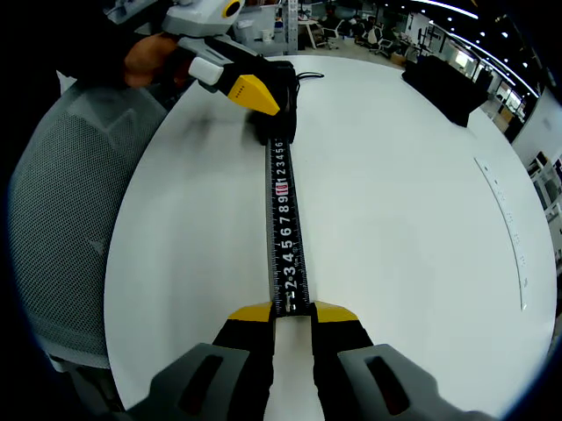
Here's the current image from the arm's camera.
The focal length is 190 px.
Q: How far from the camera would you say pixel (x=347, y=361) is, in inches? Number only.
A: 1.9
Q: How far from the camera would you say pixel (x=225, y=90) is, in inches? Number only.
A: 5.4
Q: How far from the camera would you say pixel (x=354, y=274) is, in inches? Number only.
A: 5.2
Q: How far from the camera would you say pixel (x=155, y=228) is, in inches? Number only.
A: 6.1
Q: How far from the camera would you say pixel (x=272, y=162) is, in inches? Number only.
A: 6.6
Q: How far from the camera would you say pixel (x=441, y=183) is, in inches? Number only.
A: 6.8
